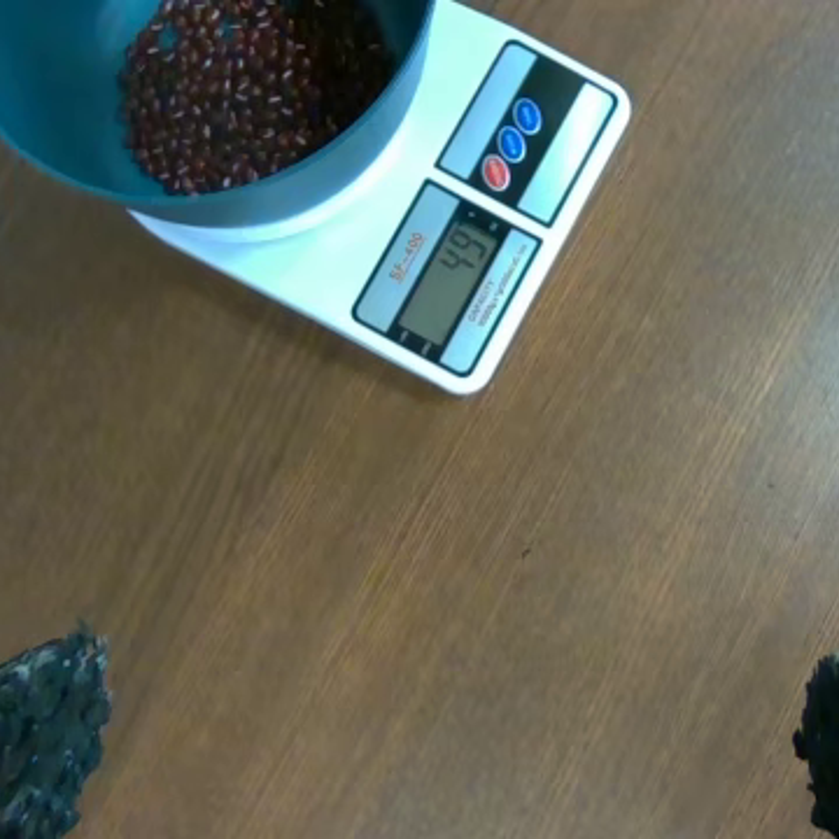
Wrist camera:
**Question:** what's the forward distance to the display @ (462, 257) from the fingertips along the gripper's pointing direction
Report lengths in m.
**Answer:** 0.244

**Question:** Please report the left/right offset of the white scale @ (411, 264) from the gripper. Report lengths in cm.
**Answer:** 2.3 left

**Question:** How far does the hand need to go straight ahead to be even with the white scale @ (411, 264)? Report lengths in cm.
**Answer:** 24.1

